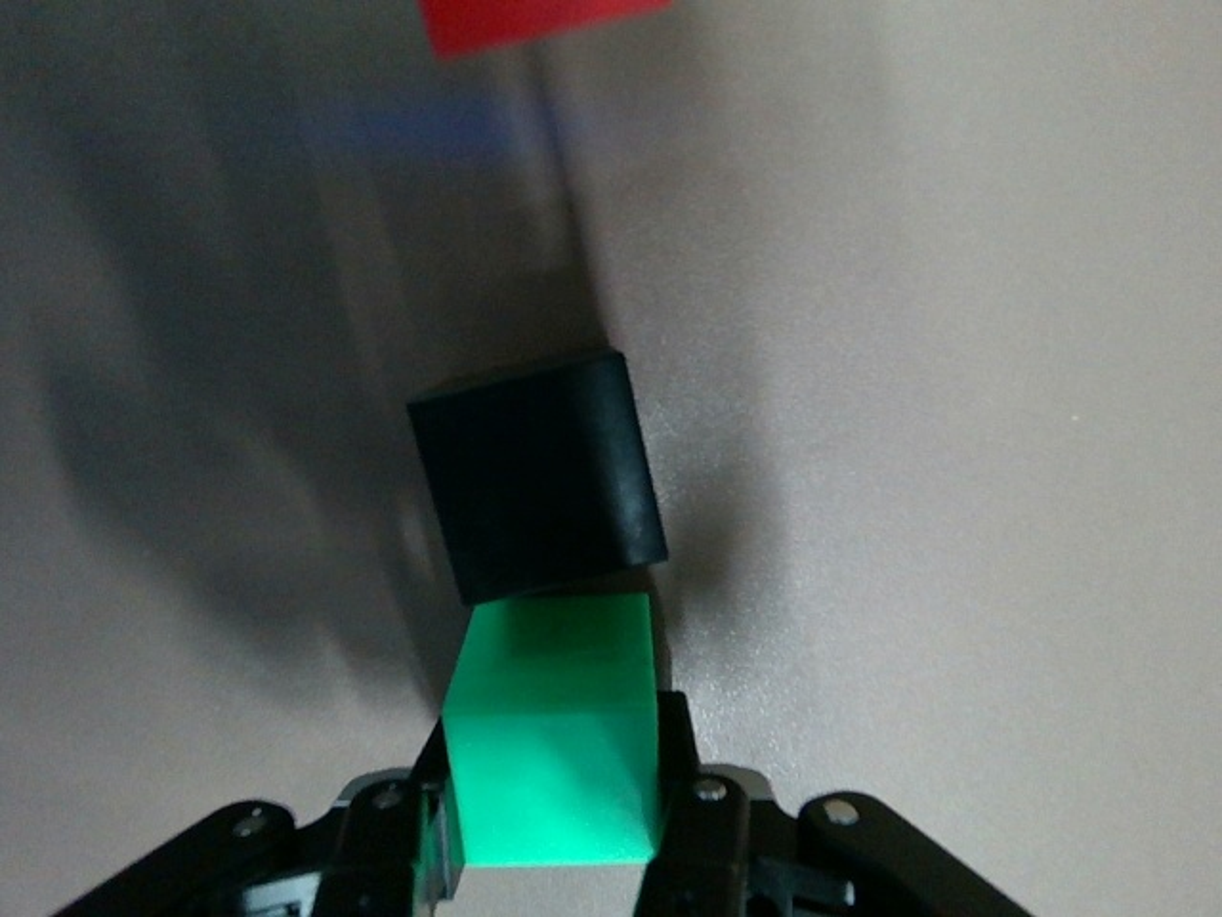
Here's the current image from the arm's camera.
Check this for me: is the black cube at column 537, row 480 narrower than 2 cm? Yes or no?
no
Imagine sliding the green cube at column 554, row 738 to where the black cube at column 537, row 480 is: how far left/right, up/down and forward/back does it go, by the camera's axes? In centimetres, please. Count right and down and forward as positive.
(-0.3, -4.4, 0.2)
